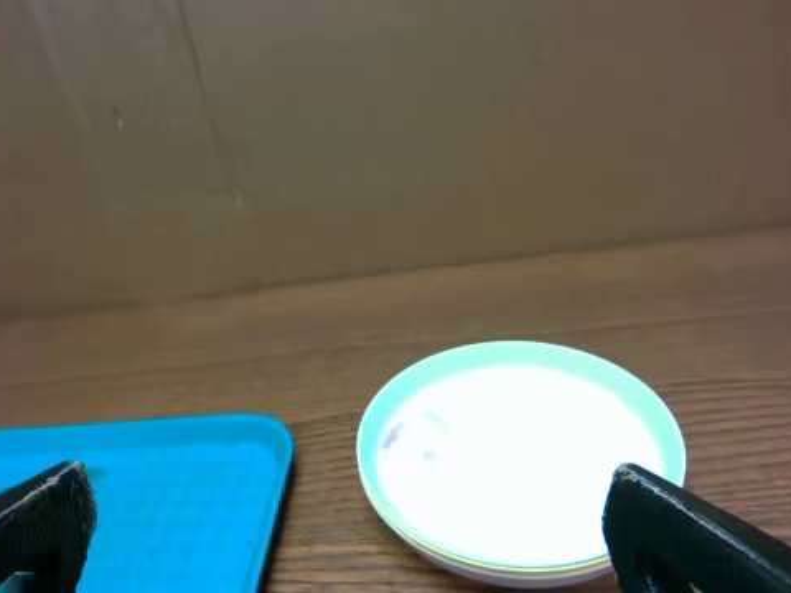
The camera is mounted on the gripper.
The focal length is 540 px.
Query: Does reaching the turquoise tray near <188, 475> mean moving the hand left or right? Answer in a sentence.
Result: To center on the turquoise tray near <188, 475>, the arm must translate left.
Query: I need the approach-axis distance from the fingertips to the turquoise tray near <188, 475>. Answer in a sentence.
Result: The turquoise tray near <188, 475> lies ahead of the gripper tips, along the gripper axis, by 21.5 cm.
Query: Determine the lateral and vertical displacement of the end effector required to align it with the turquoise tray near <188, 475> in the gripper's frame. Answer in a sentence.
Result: Aligning the claw with the turquoise tray near <188, 475> in the gripper's frame takes 11.2 cm left and 19.9 cm down.
